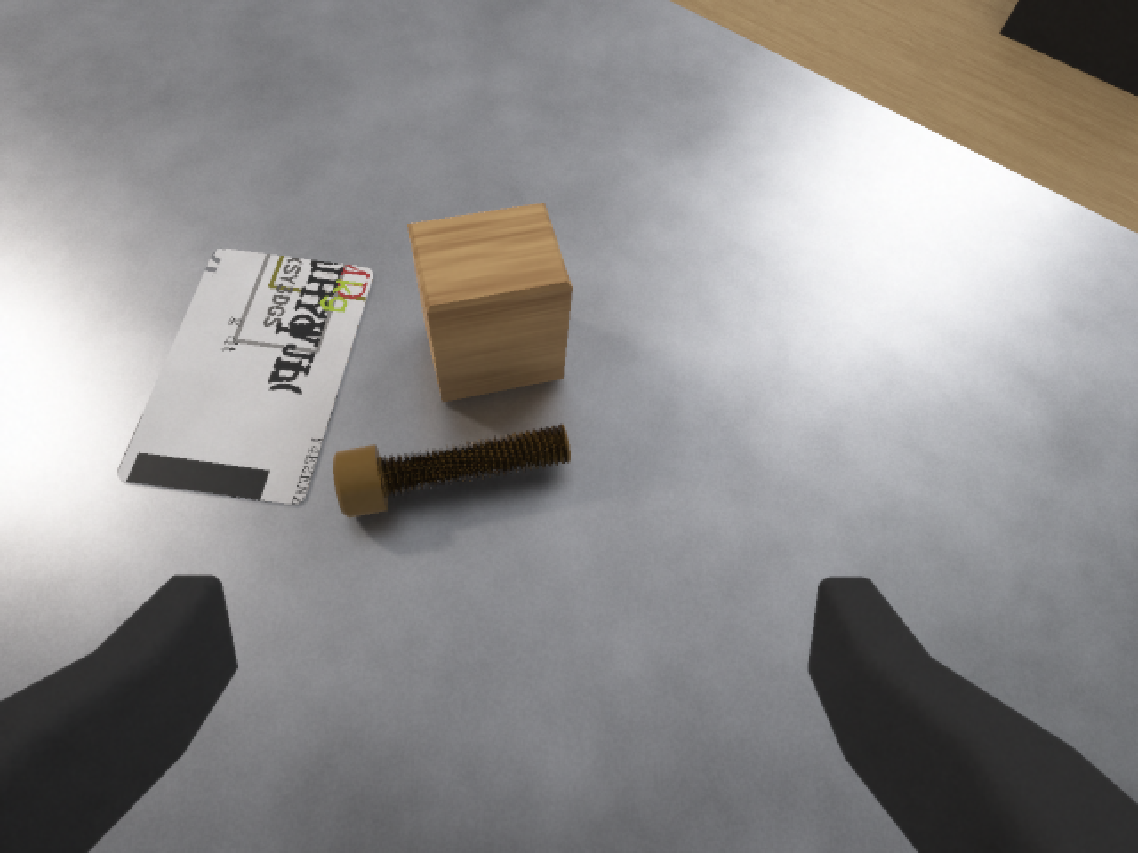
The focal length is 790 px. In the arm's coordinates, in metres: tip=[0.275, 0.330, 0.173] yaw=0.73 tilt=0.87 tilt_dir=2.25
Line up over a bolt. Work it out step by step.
Bolt: pixel (388, 478)
Where the gripper would land if lowered straight down: (519, 708)
Gap right in the picture: about -0.038 m
Gap up in the picture: about 0.057 m
Picture right, in the arm's axes = (cos(yaw), sin(yaw)) = (cos(0.73), sin(0.73)) = (0.745, 0.667)
Picture up, in the arm's axes = (-sin(yaw), cos(yaw)) = (-0.667, 0.745)
Move = gap right * picture right + gap up * picture up = -0.038 * (0.745, 0.667) + 0.057 * (-0.667, 0.745) = (-0.066, 0.017) m
New position = tip + move = (0.275, 0.330) + (-0.066, 0.017) = (0.209, 0.347) m
Distance to move = sqrt((-0.066)^2 + 0.017^2) = 0.068 m
Lined up before the move (within 0.02 m)? 0.068 >= 0.02, so no
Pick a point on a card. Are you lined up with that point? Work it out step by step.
Card: pixel (249, 379)
Where the gripper would land if lowered straight down: (519, 708)
Gap right in the picture: about -0.087 m
Gap up in the picture: about 0.094 m
Picture right, in the arm's axes = (cos(yaw), sin(yaw)) = (cos(0.73), sin(0.73)) = (0.745, 0.667)
Picture up, in the arm's axes = (-sin(yaw), cos(yaw)) = (-0.667, 0.745)
Move = gap right * picture right + gap up * picture up = -0.087 * (0.745, 0.667) + 0.094 * (-0.667, 0.745) = (-0.128, 0.012) m
New position = tip + move = (0.275, 0.330) + (-0.128, 0.012) = (0.147, 0.342) m
Distance to move = sqrt((-0.128)^2 + 0.012^2) = 0.129 m
Lined up (within 0.02 m)? 0.129 >= 0.02, so no
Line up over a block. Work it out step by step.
Block: pixel (493, 299)
Where the gripper would land if lowered straight down: (519, 708)
Gap right in the picture: about -0.011 m
Gap up in the picture: about 0.093 m
Picture right, in the arm's axes = (cos(yaw), sin(yaw)) = (cos(0.73), sin(0.73)) = (0.745, 0.667)
Picture up, in the arm's axes = (-sin(yaw), cos(yaw)) = (-0.667, 0.745)
Move = gap right * picture right + gap up * picture up = -0.011 * (0.745, 0.667) + 0.093 * (-0.667, 0.745) = (-0.070, 0.062) m
New position = tip + move = (0.275, 0.330) + (-0.070, 0.062) = (0.205, 0.392) m
Distance to move = sqrt((-0.070)^2 + 0.062^2) = 0.094 m
Lined up before the move (within 0.02 m)? 0.094 >= 0.02, so no
